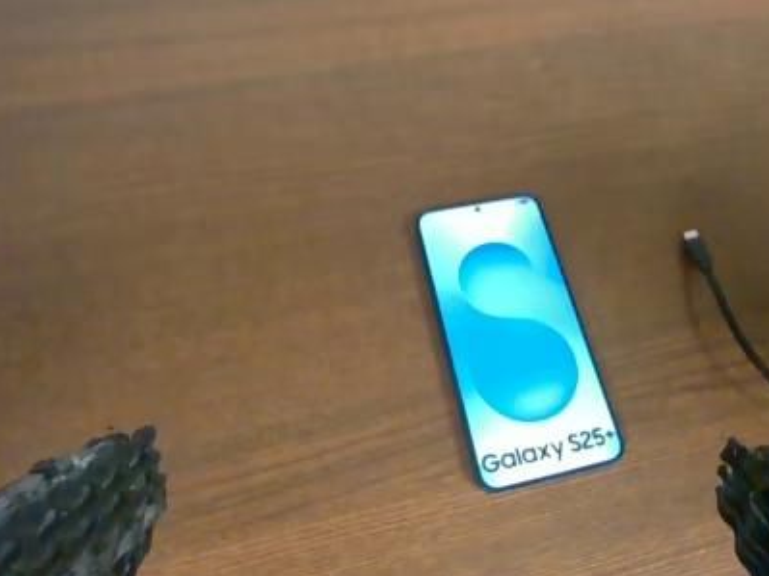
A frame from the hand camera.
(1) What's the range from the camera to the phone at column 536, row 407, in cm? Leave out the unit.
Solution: 31.7
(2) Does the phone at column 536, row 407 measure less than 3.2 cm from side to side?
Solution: No
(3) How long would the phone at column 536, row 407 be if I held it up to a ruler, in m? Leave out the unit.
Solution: 0.157
